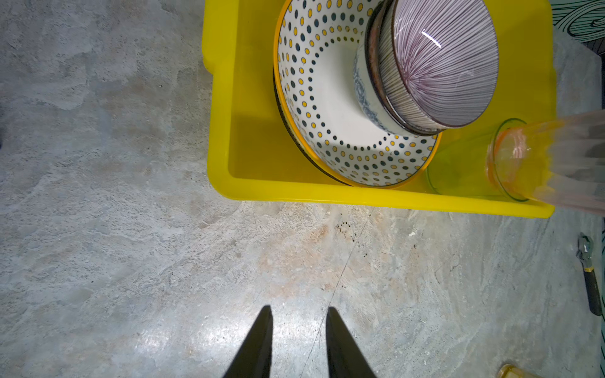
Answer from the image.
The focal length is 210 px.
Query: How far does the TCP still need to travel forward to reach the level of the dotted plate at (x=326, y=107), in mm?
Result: Close to 172 mm.
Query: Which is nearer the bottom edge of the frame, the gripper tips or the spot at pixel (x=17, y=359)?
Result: The spot at pixel (x=17, y=359) is nearer the bottom of the frame than the gripper tips.
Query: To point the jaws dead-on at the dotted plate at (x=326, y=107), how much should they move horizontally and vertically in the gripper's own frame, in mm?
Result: Needs 33 mm right and 64 mm up to point at the dotted plate at (x=326, y=107).
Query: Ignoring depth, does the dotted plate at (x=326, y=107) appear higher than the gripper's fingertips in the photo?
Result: Yes.
